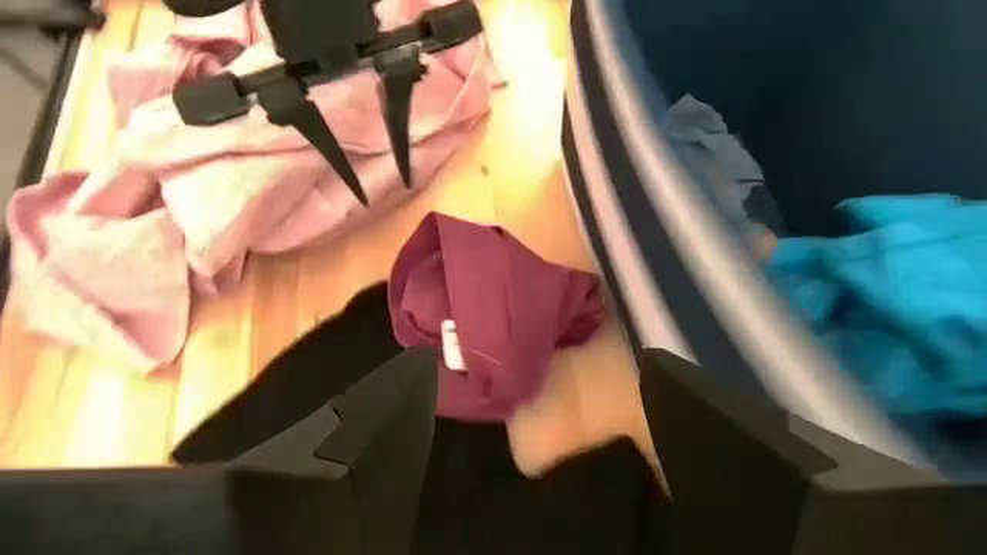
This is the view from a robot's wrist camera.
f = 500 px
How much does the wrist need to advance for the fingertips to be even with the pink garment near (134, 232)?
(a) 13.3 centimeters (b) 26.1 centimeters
b
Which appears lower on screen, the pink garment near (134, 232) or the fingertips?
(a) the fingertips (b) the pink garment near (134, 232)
a
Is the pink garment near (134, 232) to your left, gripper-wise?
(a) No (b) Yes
b
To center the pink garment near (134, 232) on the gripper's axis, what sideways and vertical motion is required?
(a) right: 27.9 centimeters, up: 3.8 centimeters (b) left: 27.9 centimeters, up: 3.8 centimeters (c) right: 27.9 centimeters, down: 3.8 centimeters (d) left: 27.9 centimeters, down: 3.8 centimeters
d
